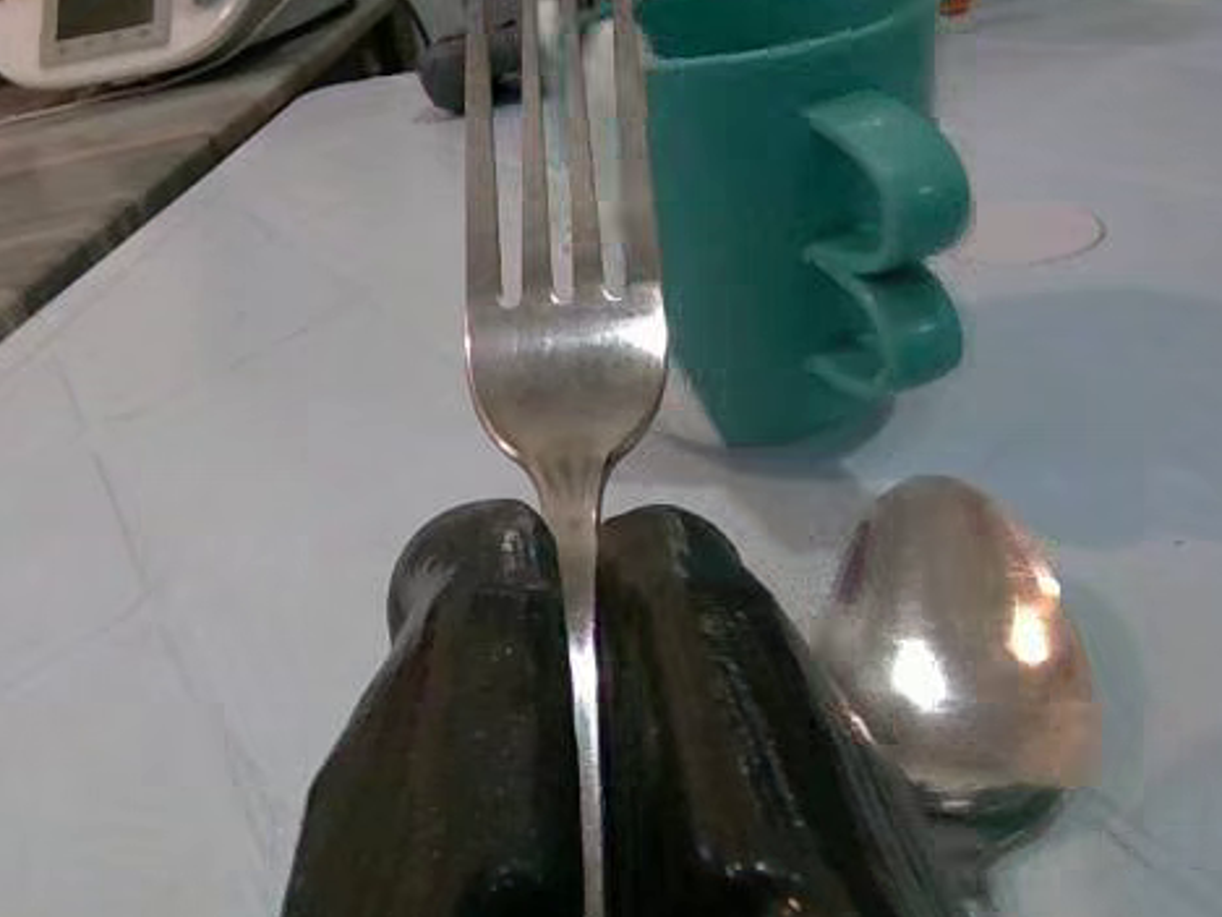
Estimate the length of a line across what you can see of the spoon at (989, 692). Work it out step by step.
Actual size: about 5.5 cm
Opposite edges: (858, 522), (1067, 793)
Size in pixels = sqrt((1067 - 858)^2 + (793 - 522)^2) = 342 px
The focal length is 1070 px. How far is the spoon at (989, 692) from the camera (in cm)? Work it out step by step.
Depth = focal length * actual size / size in pixels = 1070 * 5.5 / 342 = 17.2 cm
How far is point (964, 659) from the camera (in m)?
0.158
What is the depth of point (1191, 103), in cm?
38.2
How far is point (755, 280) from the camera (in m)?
0.213
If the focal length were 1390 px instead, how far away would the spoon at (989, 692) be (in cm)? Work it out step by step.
Depth = focal length * actual size / size in pixels = 1390 * 5.5 / 342 = 22.4 cm
